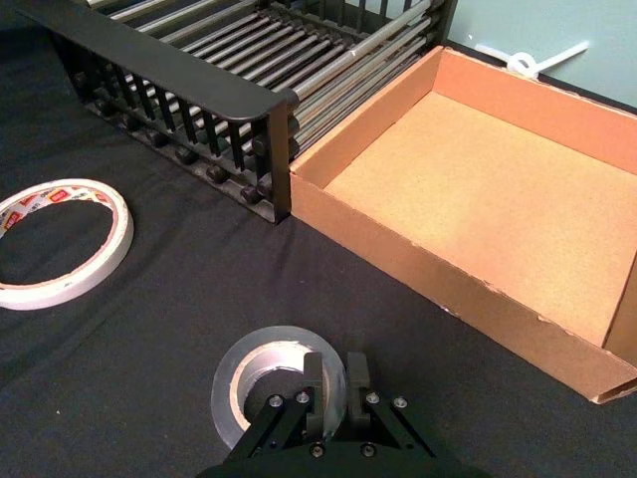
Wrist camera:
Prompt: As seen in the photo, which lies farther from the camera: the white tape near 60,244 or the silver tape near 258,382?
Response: the white tape

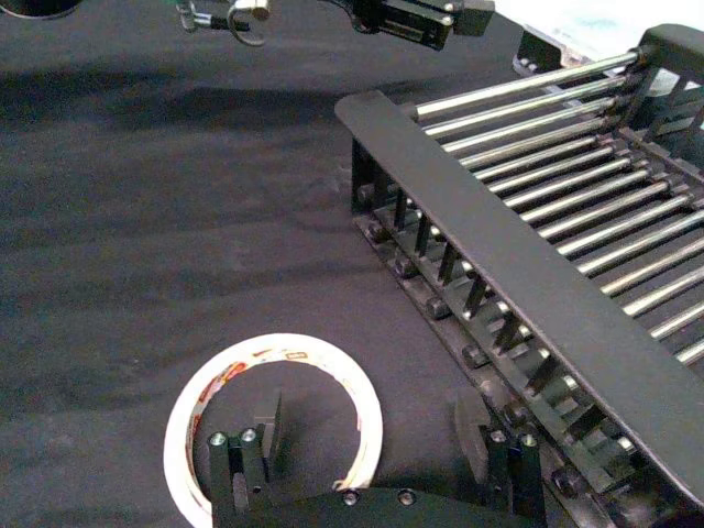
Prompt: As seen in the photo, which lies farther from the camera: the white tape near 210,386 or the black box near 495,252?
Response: the white tape

